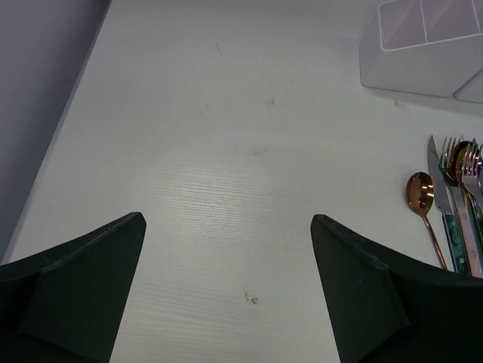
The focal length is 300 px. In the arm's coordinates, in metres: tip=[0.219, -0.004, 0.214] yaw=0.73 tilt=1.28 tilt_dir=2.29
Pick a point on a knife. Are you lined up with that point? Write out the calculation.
Knife: pixel (450, 219)
Going straight down, the gripper lands at: (224, 270)
Offset right in the picture ≈ 0.283 m
Offset up in the picture ≈ 0.062 m
Picture right, in the arm's axes = (cos(yaw), sin(yaw)) = (cos(0.73), sin(0.73)) = (0.745, 0.667)
Picture up, in the arm's axes = (-sin(yaw), cos(yaw)) = (-0.667, 0.745)
Move = offset right × picture right + offset up × picture up = 0.283 × (0.745, 0.667) + 0.062 × (-0.667, 0.745) = (0.169, 0.235) m
New position = tip + move = (0.219, -0.004) + (0.169, 0.235) = (0.388, 0.231) m
Distance to move = √(0.169² + 0.235²) = 0.289 m
Lined up (within 0.02 m)? 0.289 ≥ 0.02, so no
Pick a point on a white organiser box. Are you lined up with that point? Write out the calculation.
White organiser box: pixel (421, 45)
Going straight down, the gripper lands at: (224, 270)
Offset right in the picture ≈ 0.242 m
Offset up in the picture ≈ 0.265 m
Picture right, in the arm's axes = (cos(yaw), sin(yaw)) = (cos(0.73), sin(0.73)) = (0.745, 0.667)
Picture up, in the arm's axes = (-sin(yaw), cos(yaw)) = (-0.667, 0.745)
Move = offset right × picture right + offset up × picture up = 0.242 × (0.745, 0.667) + 0.265 × (-0.667, 0.745) = (0.004, 0.359) m
New position = tip + move = (0.219, -0.004) + (0.004, 0.359) = (0.223, 0.355) m
Distance to move = √(0.004² + 0.359²) = 0.359 m
Lined up (within 0.02 m)? 0.359 ≥ 0.02, so no
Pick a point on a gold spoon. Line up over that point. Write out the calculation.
Gold spoon: pixel (419, 188)
Going straight down, the gripper lands at: (224, 270)
Offset right in the picture ≈ 0.240 m
Offset up in the picture ≈ 0.095 m
Picture right, in the arm's axes = (cos(yaw), sin(yaw)) = (cos(0.73), sin(0.73)) = (0.745, 0.667)
Picture up, in the arm's axes = (-sin(yaw), cos(yaw)) = (-0.667, 0.745)
Move = offset right × picture right + offset up × picture up = 0.240 × (0.745, 0.667) + 0.095 × (-0.667, 0.745) = (0.115, 0.231) m
New position = tip + move = (0.219, -0.004) + (0.115, 0.231) = (0.334, 0.227) m
Distance to move = √(0.115² + 0.231²) = 0.258 m
Lined up before moving (within 0.02 m)? 0.258 ≥ 0.02, so no
